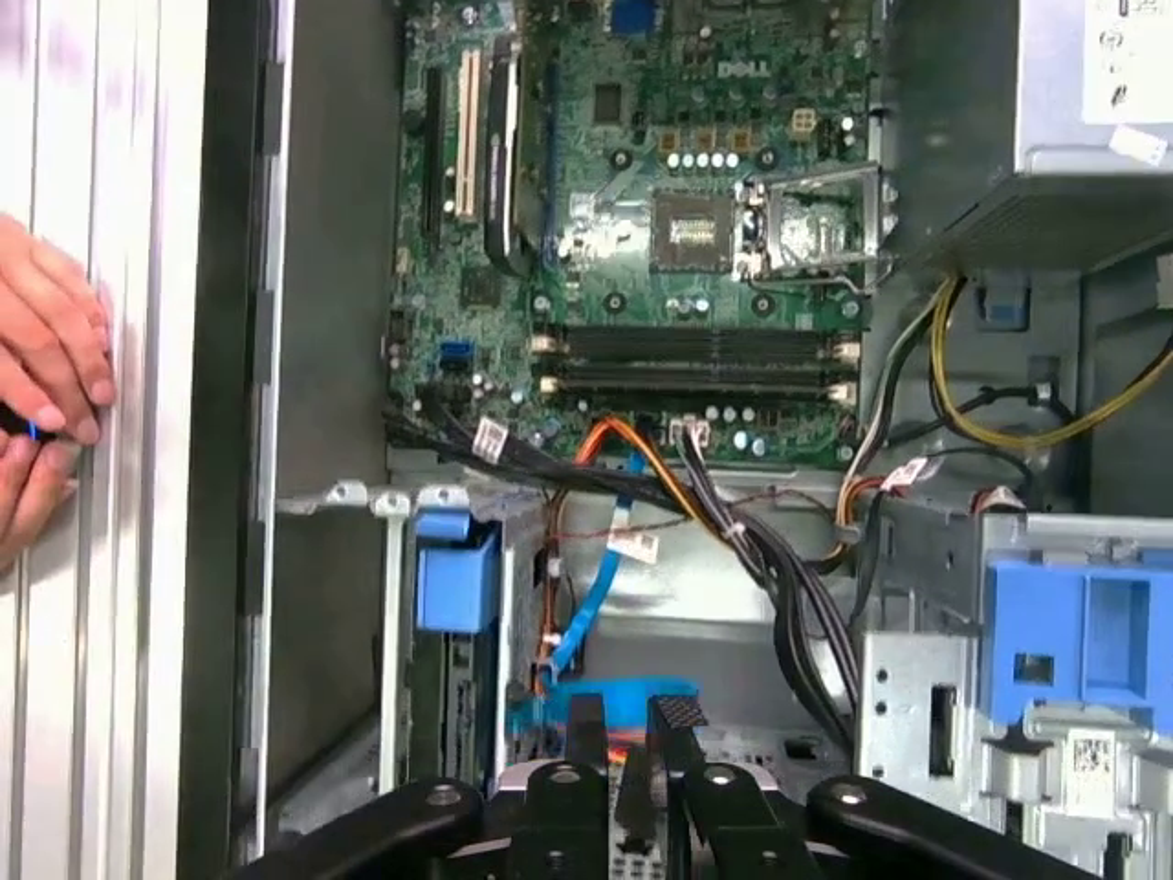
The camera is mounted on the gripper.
Can I get the width of the blue bracket at (459, 549)? Tell me briefly.
The real width of the blue bracket at (459, 549) is roughly 1.1 in.
What's the camera depth reading for the blue bracket at (459, 549)? Tell me briefly.
The blue bracket at (459, 549) has a depth from the camera of 9.7 in.
wondering how long the blue bracket at (459, 549) is
Tell me briefly.
The overall length of the blue bracket at (459, 549) works out to 1.6 in.
